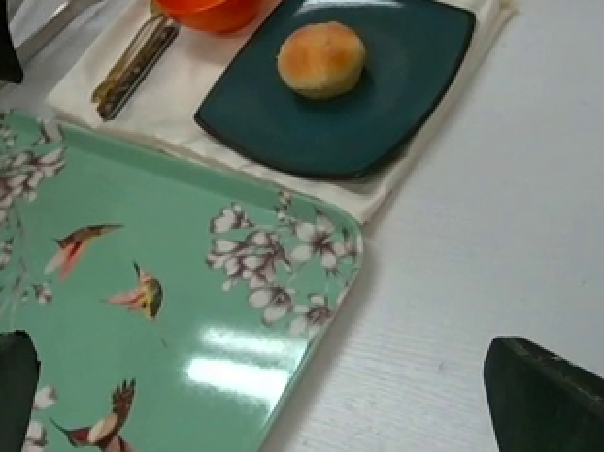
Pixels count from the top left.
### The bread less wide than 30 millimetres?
no

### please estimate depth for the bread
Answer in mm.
566 millimetres

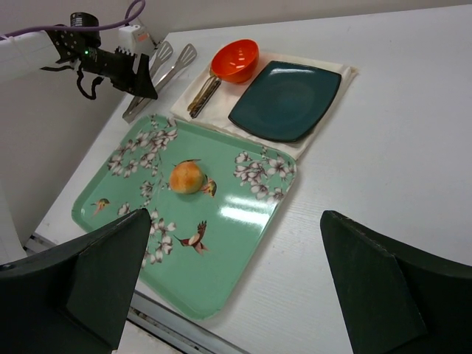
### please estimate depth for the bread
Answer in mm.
532 millimetres

